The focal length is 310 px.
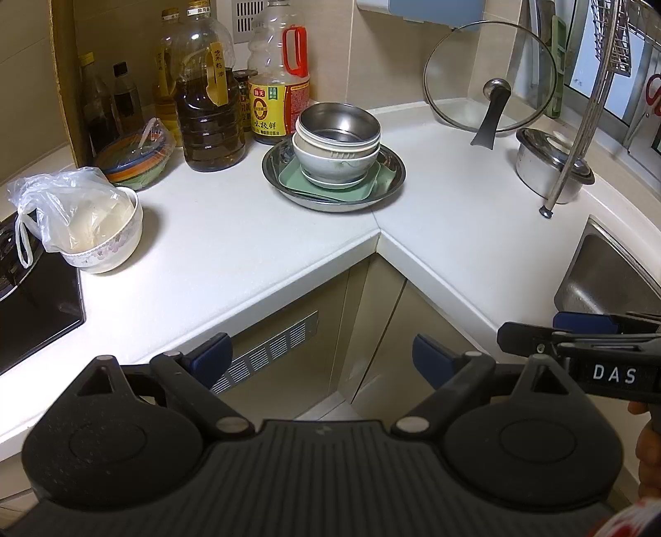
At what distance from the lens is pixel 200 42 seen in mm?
335

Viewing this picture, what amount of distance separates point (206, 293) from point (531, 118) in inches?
32.31

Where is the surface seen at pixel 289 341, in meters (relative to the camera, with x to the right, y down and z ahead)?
(-0.054, 0.126, 0.471)

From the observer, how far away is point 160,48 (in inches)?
15.48

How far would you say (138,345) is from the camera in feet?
0.89

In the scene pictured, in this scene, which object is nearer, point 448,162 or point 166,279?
point 166,279

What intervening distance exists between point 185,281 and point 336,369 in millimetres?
542

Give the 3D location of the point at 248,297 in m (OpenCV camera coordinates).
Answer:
(-0.082, 0.038, 0.323)

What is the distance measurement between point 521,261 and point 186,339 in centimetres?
44.2

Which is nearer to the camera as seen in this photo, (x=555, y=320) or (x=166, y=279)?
(x=555, y=320)

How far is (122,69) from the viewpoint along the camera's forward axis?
0.43 meters

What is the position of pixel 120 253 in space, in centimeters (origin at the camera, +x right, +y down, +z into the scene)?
(-24.3, -1.0, 30.8)

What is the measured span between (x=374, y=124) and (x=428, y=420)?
41.2 cm

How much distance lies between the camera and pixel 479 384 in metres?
0.07

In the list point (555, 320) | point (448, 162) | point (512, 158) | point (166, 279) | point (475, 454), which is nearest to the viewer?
point (475, 454)

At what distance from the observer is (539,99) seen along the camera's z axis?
1.851 feet

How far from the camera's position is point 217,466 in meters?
0.04

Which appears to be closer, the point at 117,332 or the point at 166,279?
the point at 117,332

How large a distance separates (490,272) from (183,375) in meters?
0.38

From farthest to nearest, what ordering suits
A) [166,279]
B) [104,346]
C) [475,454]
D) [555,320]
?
1. [166,279]
2. [104,346]
3. [555,320]
4. [475,454]

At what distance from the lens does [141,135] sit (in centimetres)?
46.4

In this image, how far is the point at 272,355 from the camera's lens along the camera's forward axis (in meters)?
0.46

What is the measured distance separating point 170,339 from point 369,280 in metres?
0.33
